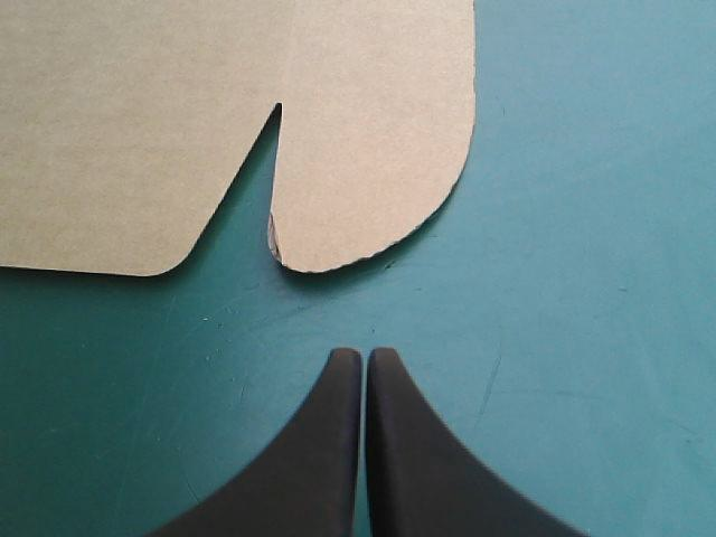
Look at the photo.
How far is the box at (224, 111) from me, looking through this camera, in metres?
The depth is 0.248 metres.
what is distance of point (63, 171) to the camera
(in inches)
Maybe 9.4 inches.
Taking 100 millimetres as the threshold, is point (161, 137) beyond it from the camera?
yes
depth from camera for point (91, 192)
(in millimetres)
About 234 millimetres from the camera.
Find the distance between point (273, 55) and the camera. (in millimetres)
The depth is 259 millimetres.
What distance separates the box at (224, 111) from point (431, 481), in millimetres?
About 209 millimetres.
